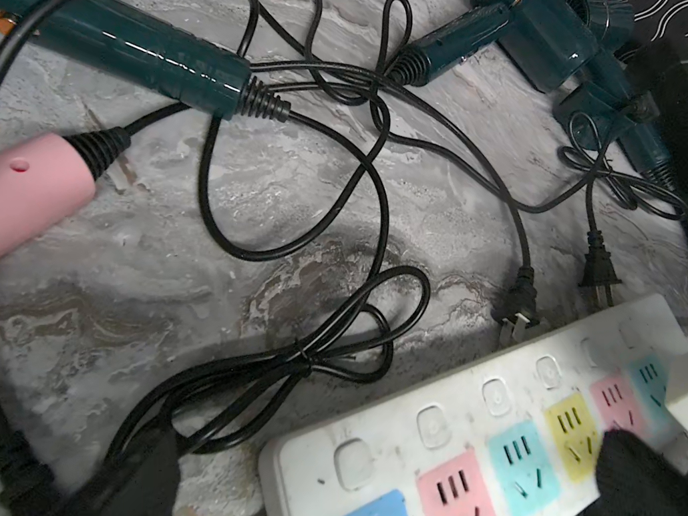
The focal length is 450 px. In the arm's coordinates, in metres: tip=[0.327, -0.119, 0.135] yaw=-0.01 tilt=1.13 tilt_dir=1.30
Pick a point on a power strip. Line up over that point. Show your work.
Power strip: at (415, 492)
Going straight down, the gripper lands at: (247, 494)
Offset right in the picture ≈ 0.063 m
Offset up in the picture ≈ 0.001 m
Picture right, in the arm's axes = (cos(yaw), sin(yaw)) = (cos(-0.01), sin(-0.01)) = (1.000, -0.010)
Picture up, in the arm's axes = (-sin(yaw), cos(yaw)) = (0.010, 1.000)
Move = offset right × picture right + offset up × picture up = 0.063 × (1.000, -0.010) + 0.001 × (0.010, 1.000) = (0.063, 0.000) m
Goal = tip + move = (0.327, -0.119) + (0.063, 0.000) = (0.390, -0.119) m
Distance to move = √(0.063² + 0.000²) = 0.063 m
Lined up already (within 0.02 m)? 0.063 ≥ 0.02, so no
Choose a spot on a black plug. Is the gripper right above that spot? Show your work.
Black plug: at (597, 284)
Going straight down, the gripper lands at: (247, 494)
Offset right in the picture ≈ 0.231 m
Offset up in the picture ≈ 0.130 m
Picture right, in the arm's axes = (cos(yaw), sin(yaw)) = (cos(-0.01), sin(-0.01)) = (1.000, -0.010)
Picture up, in the arm's axes = (-sin(yaw), cos(yaw)) = (0.010, 1.000)
Move = offset right × picture right + offset up × picture up = 0.231 × (1.000, -0.010) + 0.130 × (0.010, 1.000) = (0.232, 0.128) m
Goal = tip + move = (0.327, -0.119) + (0.232, 0.128) = (0.559, 0.009) m
Distance to move = √(0.232² + 0.128²) = 0.265 m
Lined up (within 0.02 m)? 0.265 ≥ 0.02, so no
